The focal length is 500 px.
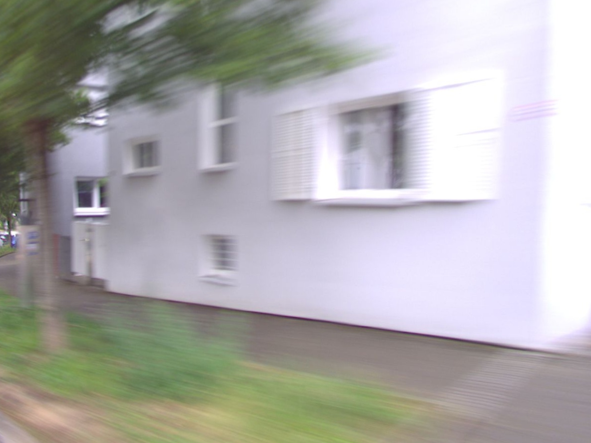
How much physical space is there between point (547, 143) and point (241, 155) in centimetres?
429

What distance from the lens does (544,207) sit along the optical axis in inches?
199

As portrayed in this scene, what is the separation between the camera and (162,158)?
9.31 m

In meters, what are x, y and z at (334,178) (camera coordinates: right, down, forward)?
(0.52, -0.57, 6.90)

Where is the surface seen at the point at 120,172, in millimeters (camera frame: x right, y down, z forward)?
(-3779, -1043, 10448)

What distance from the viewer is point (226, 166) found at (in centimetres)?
835

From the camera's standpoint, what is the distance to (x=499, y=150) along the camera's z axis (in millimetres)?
5335

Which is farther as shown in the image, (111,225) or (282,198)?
(111,225)

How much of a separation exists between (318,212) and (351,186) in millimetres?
556

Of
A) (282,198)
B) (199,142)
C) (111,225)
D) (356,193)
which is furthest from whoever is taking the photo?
(111,225)

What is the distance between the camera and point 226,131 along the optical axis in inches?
344

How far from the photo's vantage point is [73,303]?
32.8ft

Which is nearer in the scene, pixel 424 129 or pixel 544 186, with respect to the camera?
pixel 544 186

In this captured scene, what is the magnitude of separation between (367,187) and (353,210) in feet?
1.11

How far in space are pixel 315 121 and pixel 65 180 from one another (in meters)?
11.2

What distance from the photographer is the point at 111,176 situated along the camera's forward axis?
10.7 meters

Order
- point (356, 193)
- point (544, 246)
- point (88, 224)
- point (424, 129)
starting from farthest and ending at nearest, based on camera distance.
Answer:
point (88, 224)
point (356, 193)
point (424, 129)
point (544, 246)

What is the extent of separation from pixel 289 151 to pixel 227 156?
200 cm

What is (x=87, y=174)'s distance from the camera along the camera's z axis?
611 inches

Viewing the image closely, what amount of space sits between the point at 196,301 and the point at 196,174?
2191mm

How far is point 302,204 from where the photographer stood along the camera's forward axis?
7.03 meters

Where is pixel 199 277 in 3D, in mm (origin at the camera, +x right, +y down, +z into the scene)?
(-1707, 957, 8664)

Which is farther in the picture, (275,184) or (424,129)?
(275,184)
